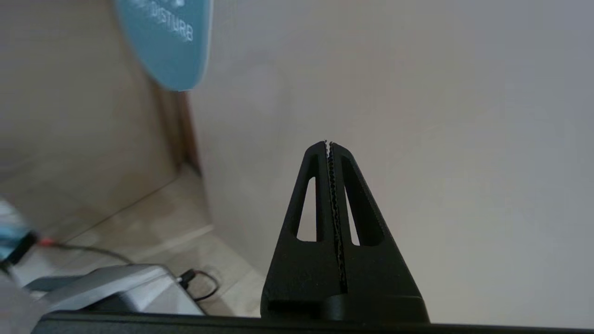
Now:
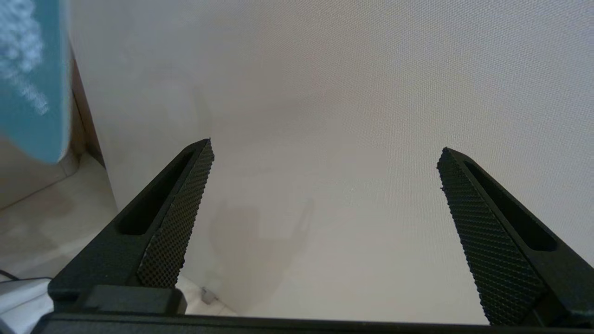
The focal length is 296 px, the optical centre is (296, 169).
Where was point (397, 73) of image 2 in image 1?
[477, 62]
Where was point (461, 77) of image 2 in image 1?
[551, 57]
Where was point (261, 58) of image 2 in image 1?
[340, 62]
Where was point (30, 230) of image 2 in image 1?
[144, 226]
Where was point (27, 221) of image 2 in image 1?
[141, 219]
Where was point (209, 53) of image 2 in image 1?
[294, 63]
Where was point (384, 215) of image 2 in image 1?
[468, 210]
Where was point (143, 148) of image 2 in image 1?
[234, 153]
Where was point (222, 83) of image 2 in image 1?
[305, 88]
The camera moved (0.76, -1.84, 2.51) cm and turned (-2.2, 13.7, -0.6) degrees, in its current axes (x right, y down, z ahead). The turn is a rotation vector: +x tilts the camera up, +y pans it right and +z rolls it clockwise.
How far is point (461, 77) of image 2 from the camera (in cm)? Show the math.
Same point in image 1: (551, 57)
Lens distortion: too large to triangulate
Estimated depth ≈ 20.9 cm
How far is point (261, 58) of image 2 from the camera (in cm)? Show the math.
Same point in image 1: (340, 62)
Lens distortion: small
Corrected for the turn = (340, 62) rotated by (2.2, -13.7, 0.6) degrees = (270, 50)
Disparity in x = 270 - 261 = 9 px, too small to triangulate
Estimated depth ≈ 28.3 cm
